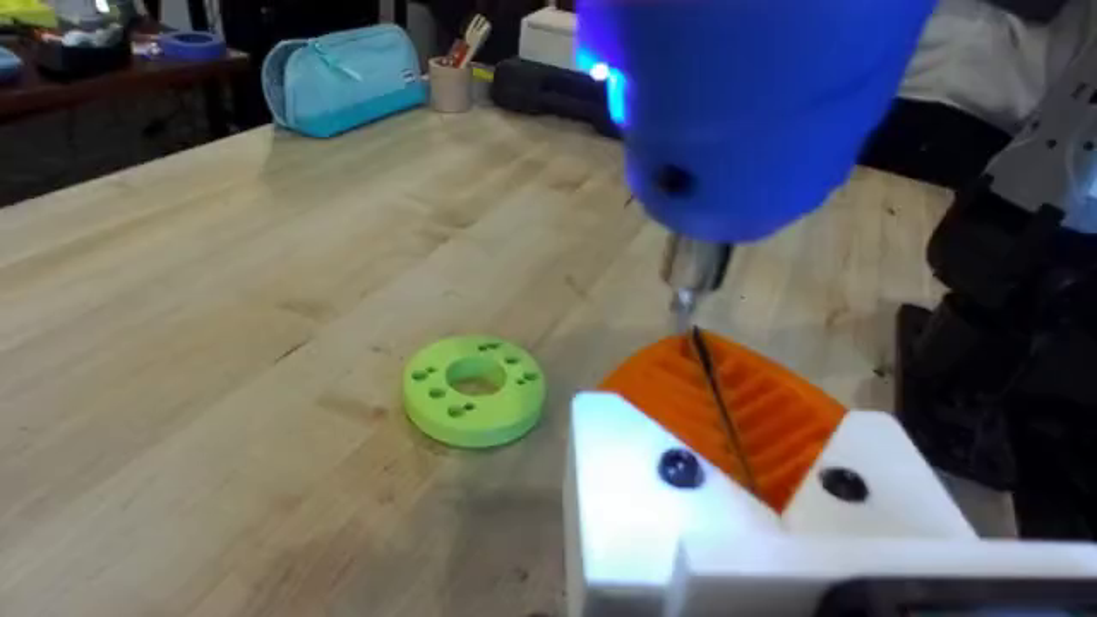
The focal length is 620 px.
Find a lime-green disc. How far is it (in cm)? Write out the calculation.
Position in the image: (473, 377)
Endpoints: (405, 391), (544, 391)
Apparent size = 544 - 405 = 139 px
Actual size ≈ 8.7 cm
Distance from the camera = focal length * actual size / apparent size = 620 * 8.7 / 139 = 38.8 cm
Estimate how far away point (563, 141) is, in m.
0.827
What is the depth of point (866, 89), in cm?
8.6
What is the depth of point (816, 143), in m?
0.089
